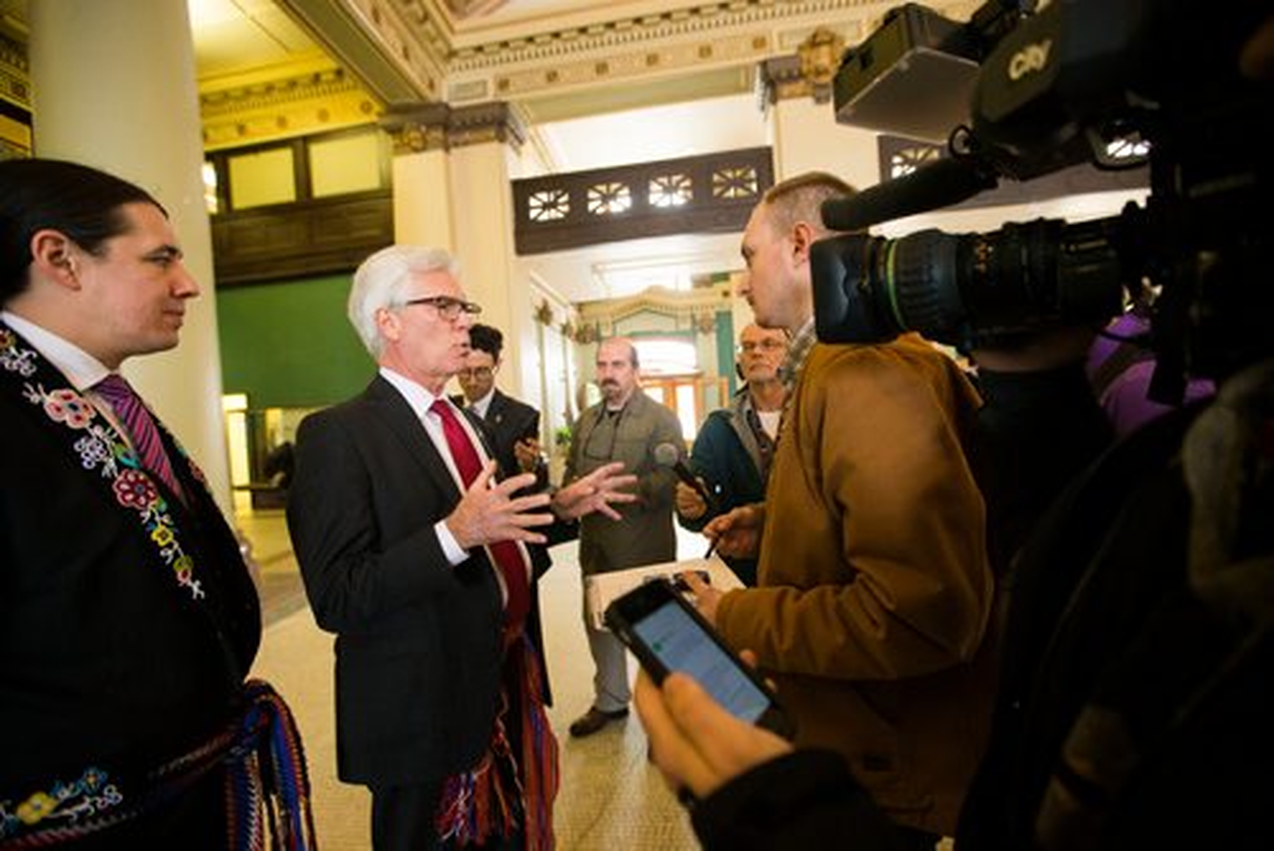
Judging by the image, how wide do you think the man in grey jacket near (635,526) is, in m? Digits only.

0.439

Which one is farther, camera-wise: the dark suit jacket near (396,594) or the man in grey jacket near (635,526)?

man in grey jacket

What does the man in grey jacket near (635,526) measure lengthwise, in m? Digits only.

1.510

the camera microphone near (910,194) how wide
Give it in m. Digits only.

0.043

